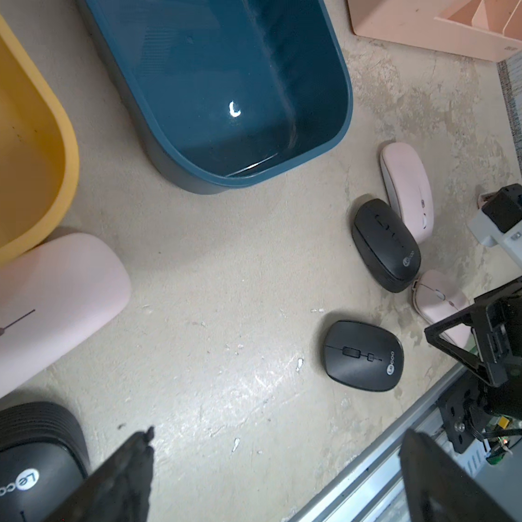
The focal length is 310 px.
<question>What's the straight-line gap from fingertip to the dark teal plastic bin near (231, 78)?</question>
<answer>approx 264mm</answer>
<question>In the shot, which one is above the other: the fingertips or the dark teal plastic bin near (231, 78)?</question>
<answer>The dark teal plastic bin near (231, 78) appears above the fingertips in the shot.</answer>
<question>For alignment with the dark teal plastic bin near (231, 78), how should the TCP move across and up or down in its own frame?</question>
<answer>It's 45mm to the left and 105mm up.</answer>
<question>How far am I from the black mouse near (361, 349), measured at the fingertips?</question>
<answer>The gap is 209mm.</answer>
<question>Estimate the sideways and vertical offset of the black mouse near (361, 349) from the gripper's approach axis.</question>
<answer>The gripper should go 71mm to the right and 105mm down.</answer>
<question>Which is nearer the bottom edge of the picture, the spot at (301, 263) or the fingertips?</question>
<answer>The fingertips are nearer the bottom of the picture than the spot at (301, 263).</answer>
